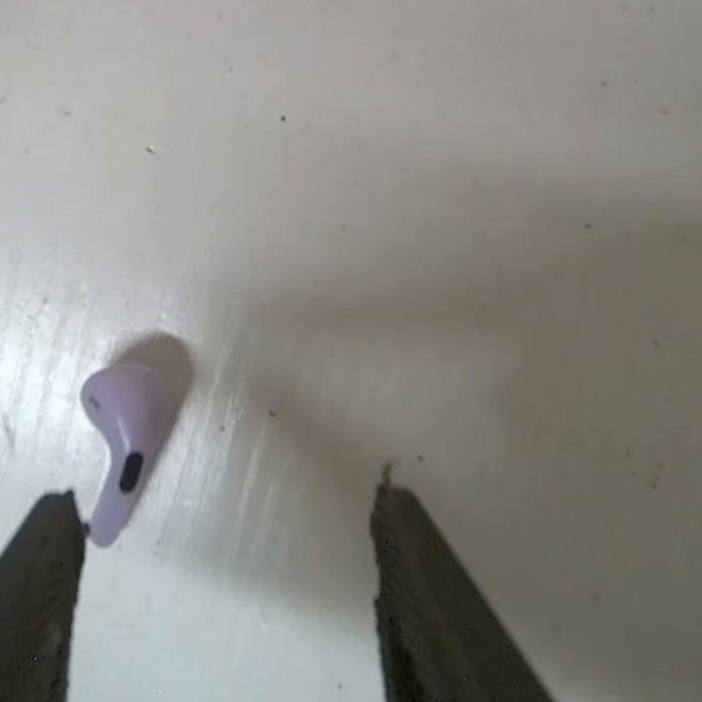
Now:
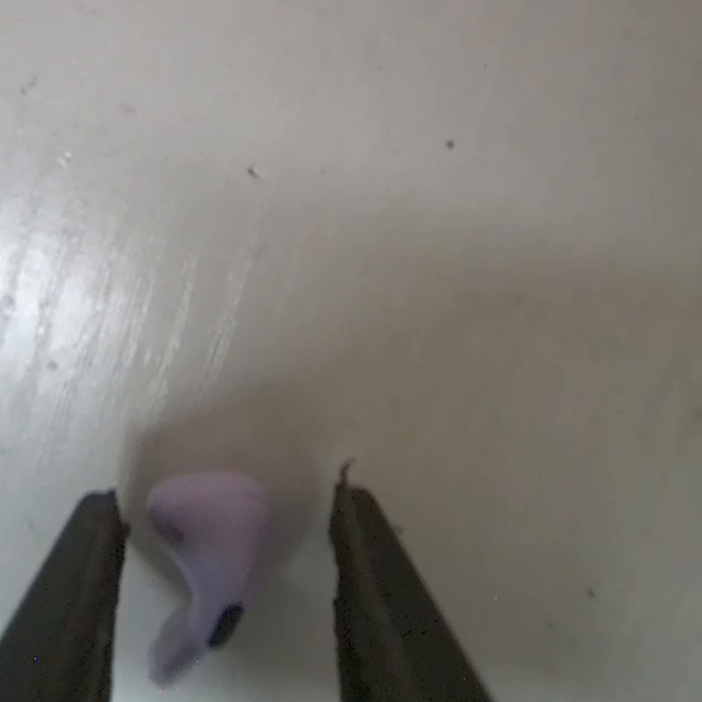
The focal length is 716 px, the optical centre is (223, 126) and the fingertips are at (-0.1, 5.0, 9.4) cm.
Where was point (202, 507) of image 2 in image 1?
[114, 385]
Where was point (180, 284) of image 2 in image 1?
[105, 234]
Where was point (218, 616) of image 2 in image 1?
[125, 462]
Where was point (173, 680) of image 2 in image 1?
[114, 541]
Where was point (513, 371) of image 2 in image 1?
[342, 282]
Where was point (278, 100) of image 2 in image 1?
[165, 97]
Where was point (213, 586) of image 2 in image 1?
[121, 440]
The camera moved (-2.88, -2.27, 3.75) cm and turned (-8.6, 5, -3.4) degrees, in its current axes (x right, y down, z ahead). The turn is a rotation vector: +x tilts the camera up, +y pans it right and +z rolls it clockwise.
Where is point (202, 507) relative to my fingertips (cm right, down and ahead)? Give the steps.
Same point in image 1: (114, 385)
Lens distortion: small
With the camera's turn undone = (114, 385) rotated by (8.6, -5, 3.4) degrees = (43, 264)
Shift in y = 264 − 507 = -243 px
Pixels from centre = 264 − 126 = 138 px
Depth = (focal length × move down − pixels from centre × move ahead) / shift = (716 × (-2.27) − 138 × 3.75) / (-243) = (-1625.32 − 517.5) / (-243) = -2142.82 / (-243) = 8.8 cm
Right of the camera ≈ -0.3 cm
Down from the camera ≈ 4.4 cm
Offset = (right, down, depth) − fingertips = (-0.3, 4.4, 8.8) − (-0.1, 5.0, 9.4) = (-0.2, -0.6, -0.6) cm
Between the fingers? yes
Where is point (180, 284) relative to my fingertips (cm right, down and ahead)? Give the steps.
Same point in image 1: (105, 234)
Lens distortion: small
With the camera's turn undone = (105, 234) rotated by (8.6, -5, 3.4) degrees = (38, 118)
Shift in y = 118 − 284 = -166 px
Pixels from centre = 118 − 126 = -8 px
Depth = (focal length × move down − pixels from centre × move ahead) / shift = (716 × (-2.27) − (-8) × 3.75) / (-166) = (-1625.32 − (-30)) / (-166) = -1595.32 / (-166) = 9.6 cm
Right of the camera = (x − centre x) × depth / focal length = (180 − 223) × 9.6 / 716 = -0.6 cm
Down from the camera = (y − centre y) × depth / focal length = (284 − 126) × 9.6 / 716 = 2.1 cm
Offset = (right, down, depth) − fingertips = (-0.6, 2.1, 9.6) − (-0.1, 5.0, 9.4) = (-0.5, -2.9, 0.2) cm
Between the fingers? no
